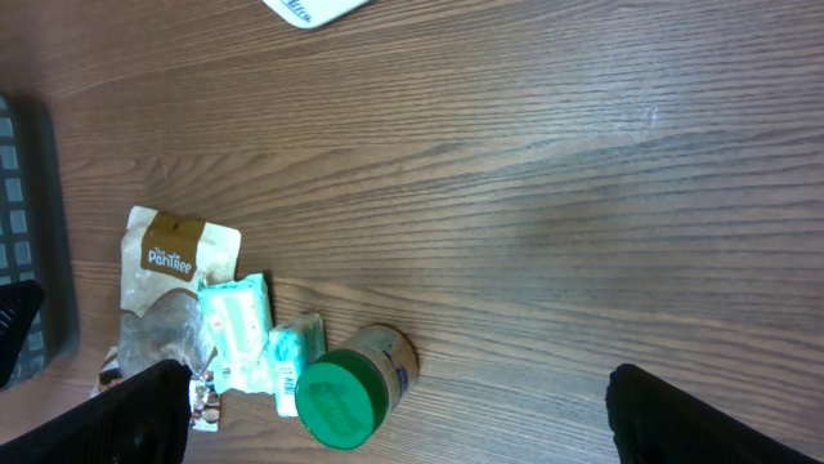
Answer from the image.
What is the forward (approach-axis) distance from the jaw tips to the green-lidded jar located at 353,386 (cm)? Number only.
14
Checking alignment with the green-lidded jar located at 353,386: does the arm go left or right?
left
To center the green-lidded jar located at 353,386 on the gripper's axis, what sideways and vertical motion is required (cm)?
left by 4 / down by 14
